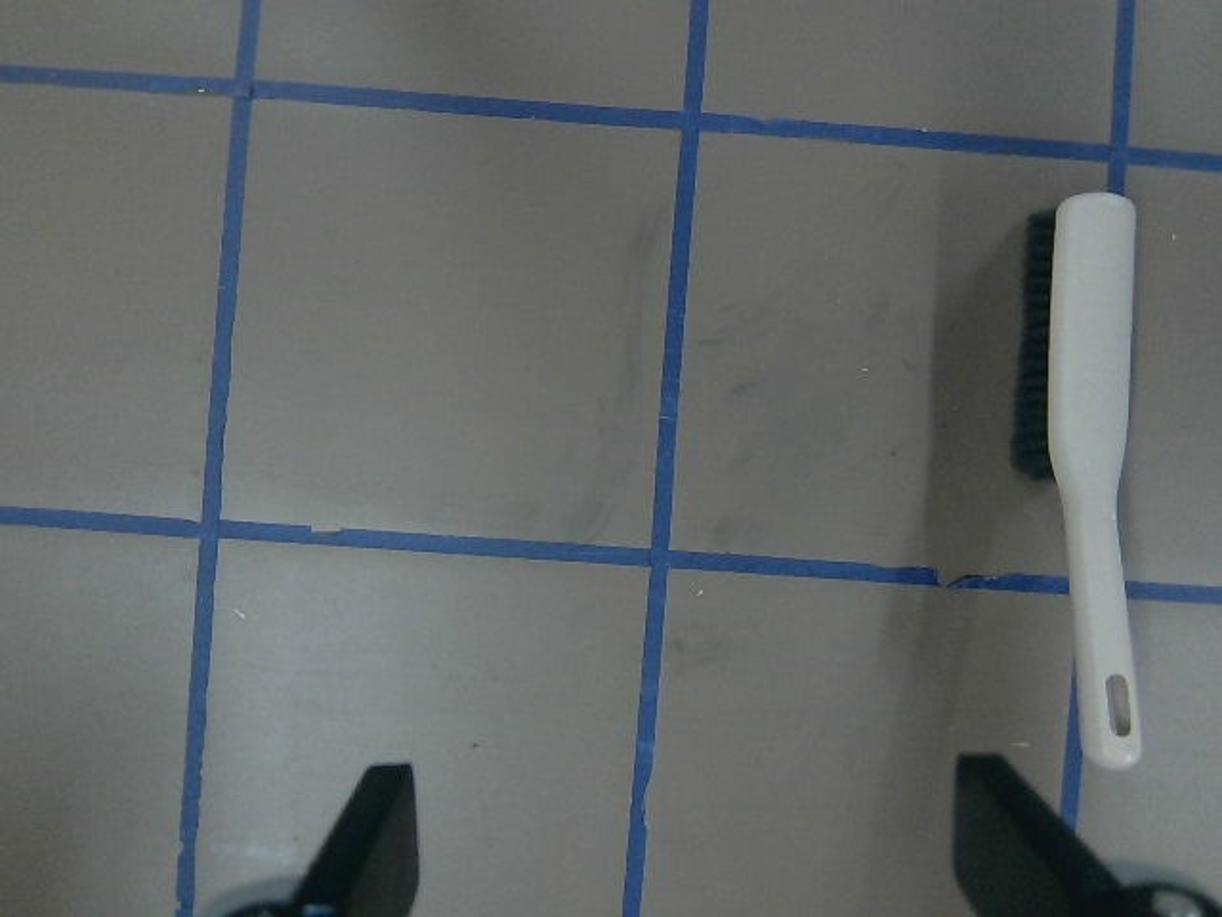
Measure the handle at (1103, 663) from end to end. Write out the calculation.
Actual span ≈ 12.3 cm
Opposite edges: (1089, 505), (1113, 769)
Span in the image = √((1113 - 1089)² + (769 - 505)²) = 265 px
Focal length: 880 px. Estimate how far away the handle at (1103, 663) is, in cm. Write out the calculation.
Distance = focal length × actual span / span in the image = 880 × 12.3 / 265 = 40.8 cm
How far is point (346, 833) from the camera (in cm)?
12.0
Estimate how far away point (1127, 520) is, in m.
0.489
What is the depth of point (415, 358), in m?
0.481
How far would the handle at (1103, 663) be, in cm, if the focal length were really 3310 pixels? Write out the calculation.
Distance = focal length × actual span / span in the image = 3310 × 12.3 / 265 = 153.6 cm
